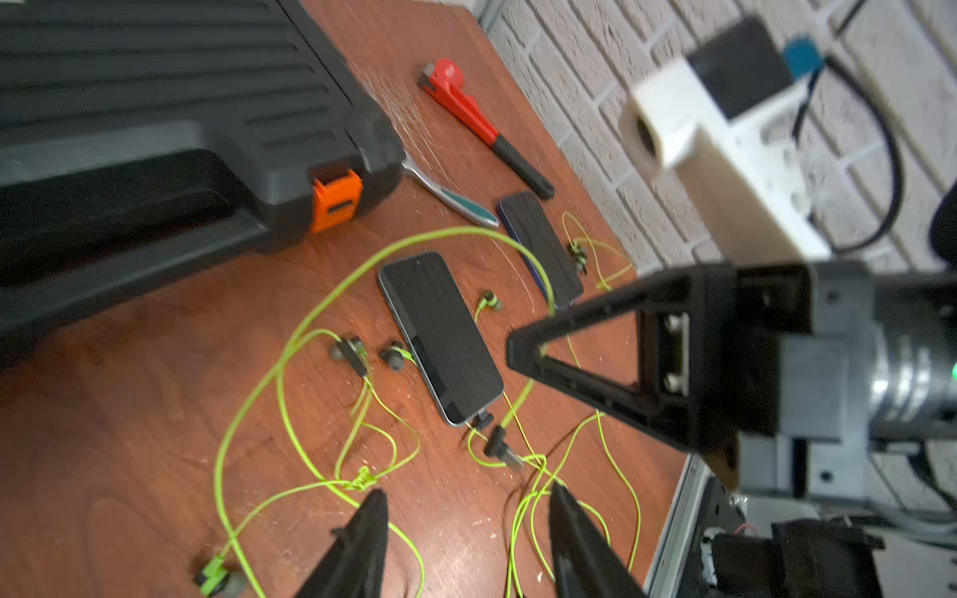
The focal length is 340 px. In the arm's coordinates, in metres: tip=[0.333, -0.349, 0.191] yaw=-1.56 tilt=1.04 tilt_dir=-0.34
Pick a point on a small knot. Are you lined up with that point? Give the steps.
Small knot: at (363, 482)
Going straight down, the gripper lands at: (345, 493)
Offset right in the picture ≈ 0.011 m
Offset up in the picture ≈ 0.007 m
Picture right, in the arm's axes = (cos(yaw), sin(yaw)) = (cos(-1.56), sin(-1.56)) = (0.011, -1.000)
Picture up, in the arm's axes = (-sin(yaw), cos(yaw)) = (1.000, 0.011)
Move = offset right × picture right + offset up × picture up = 0.011 × (0.011, -1.000) + 0.007 × (1.000, 0.011) = (0.007, -0.011) m
New position = tip + move = (0.333, -0.349) + (0.007, -0.011) = (0.340, -0.360) m
Length of the move = √(0.007² + (-0.011)²) = 0.013 m
Lined up (within 0.02 m)? 0.013 < 0.02, so yes
